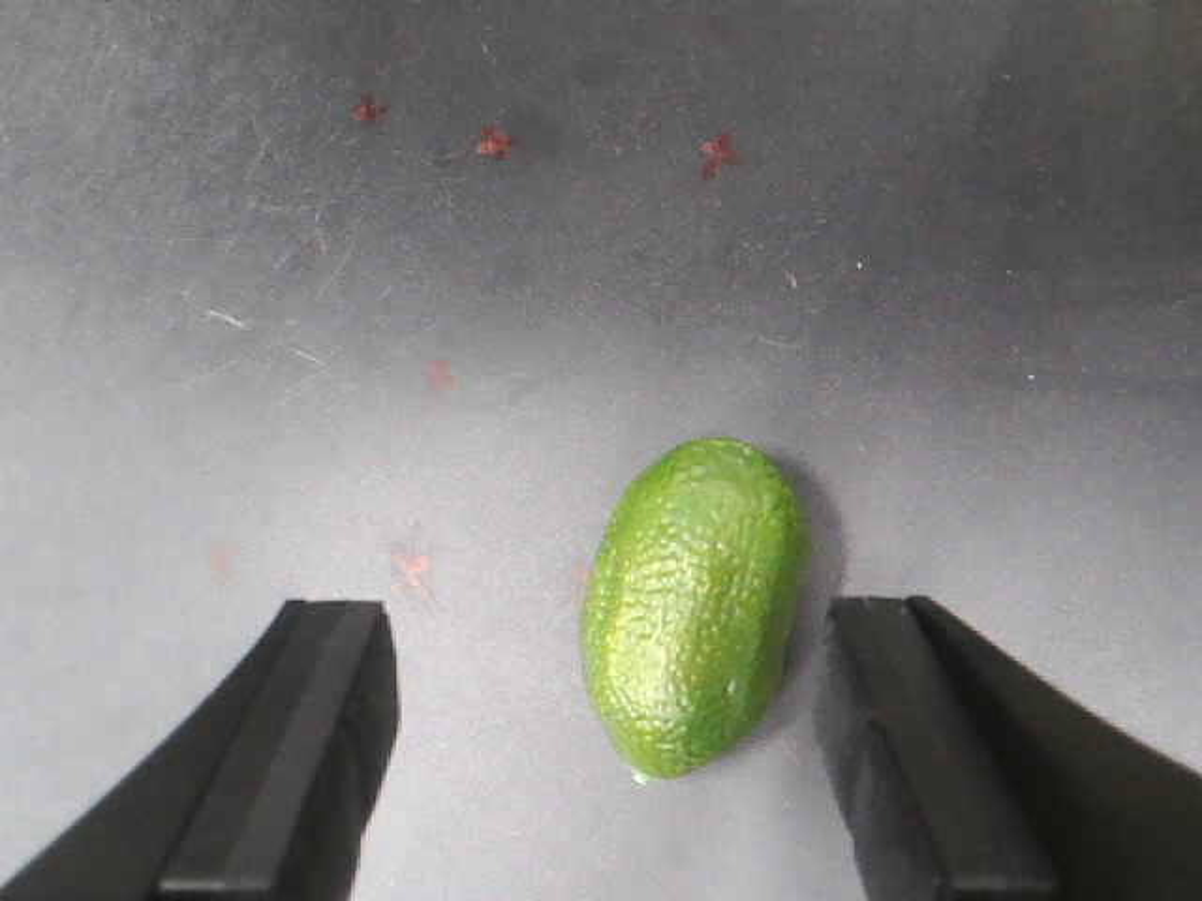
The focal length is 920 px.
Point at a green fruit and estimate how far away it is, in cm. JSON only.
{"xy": [695, 582], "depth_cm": 21.2}
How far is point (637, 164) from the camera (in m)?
0.290
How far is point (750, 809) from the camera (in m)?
0.242
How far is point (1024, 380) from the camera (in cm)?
25.1
